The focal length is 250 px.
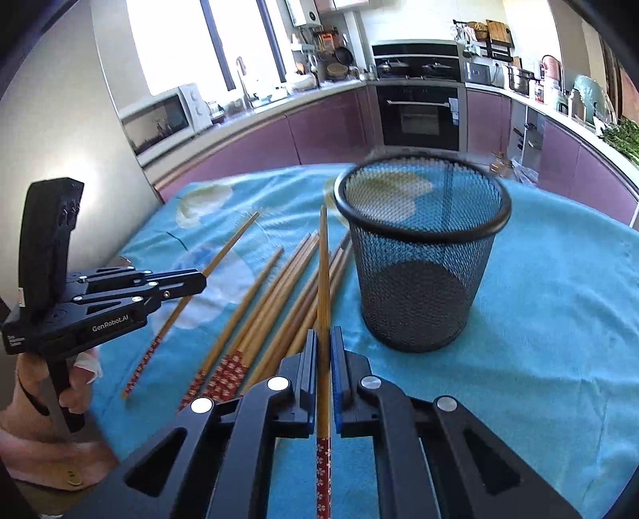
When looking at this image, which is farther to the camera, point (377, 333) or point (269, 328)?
point (269, 328)

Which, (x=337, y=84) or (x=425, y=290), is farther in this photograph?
(x=337, y=84)

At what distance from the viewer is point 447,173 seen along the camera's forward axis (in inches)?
4.96

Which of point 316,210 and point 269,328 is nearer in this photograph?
point 269,328

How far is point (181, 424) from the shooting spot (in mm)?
55

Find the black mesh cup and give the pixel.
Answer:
(423, 256)

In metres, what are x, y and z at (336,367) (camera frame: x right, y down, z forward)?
(0.006, 0.035, 0.089)

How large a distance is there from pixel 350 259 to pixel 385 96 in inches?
89.25

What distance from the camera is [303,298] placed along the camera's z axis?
0.192m

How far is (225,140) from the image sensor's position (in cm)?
70.8

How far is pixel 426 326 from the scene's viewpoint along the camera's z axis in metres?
0.126

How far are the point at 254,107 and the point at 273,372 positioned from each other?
166.9cm

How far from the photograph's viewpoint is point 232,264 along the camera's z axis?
24.8 cm

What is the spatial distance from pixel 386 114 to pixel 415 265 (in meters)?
2.375

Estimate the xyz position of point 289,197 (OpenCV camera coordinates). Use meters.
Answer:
(-0.041, -0.103, 0.308)

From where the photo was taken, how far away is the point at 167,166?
55.3cm

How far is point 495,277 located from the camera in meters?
0.162
